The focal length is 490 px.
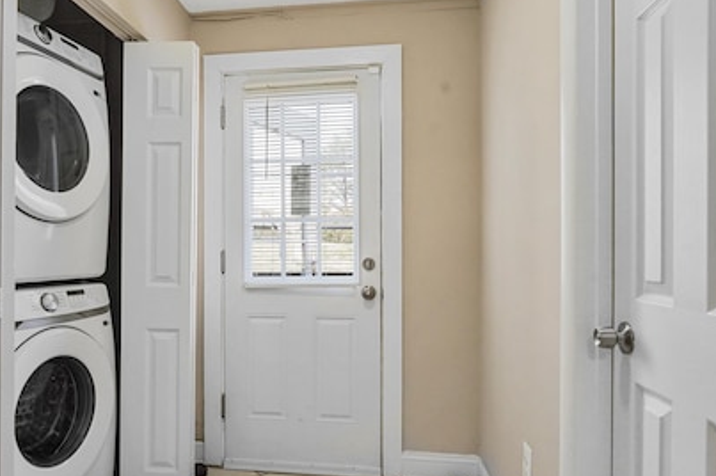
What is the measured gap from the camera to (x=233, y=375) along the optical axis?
256 cm

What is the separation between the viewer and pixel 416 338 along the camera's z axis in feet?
8.30

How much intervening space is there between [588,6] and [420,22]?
147 cm

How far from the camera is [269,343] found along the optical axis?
2.57 m

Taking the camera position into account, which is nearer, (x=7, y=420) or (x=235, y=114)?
(x=7, y=420)

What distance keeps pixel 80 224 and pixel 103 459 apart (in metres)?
1.00

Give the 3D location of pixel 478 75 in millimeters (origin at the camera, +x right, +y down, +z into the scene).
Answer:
(590, -808, 2551)

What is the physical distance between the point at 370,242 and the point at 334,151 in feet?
1.68

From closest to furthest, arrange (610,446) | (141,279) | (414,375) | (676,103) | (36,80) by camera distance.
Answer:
(676,103) < (610,446) < (36,80) < (141,279) < (414,375)

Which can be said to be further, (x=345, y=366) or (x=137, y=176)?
(x=345, y=366)

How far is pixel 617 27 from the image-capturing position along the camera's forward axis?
122 centimetres

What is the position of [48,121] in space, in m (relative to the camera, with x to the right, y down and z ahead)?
(-1.18, -0.44, 1.79)

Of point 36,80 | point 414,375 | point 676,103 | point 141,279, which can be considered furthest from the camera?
point 414,375

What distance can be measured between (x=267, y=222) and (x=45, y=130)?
1133 millimetres

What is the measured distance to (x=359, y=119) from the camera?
103 inches

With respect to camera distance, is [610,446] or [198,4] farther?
[198,4]

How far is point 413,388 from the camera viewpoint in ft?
8.28

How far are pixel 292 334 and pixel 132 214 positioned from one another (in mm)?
1014

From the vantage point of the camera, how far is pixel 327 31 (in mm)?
2623

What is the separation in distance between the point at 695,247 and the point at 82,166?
6.47 feet

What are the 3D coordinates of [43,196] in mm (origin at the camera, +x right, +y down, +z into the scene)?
(-1128, -148, 1673)

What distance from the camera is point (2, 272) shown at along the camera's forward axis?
1.00 m

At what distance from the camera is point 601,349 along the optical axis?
120 cm
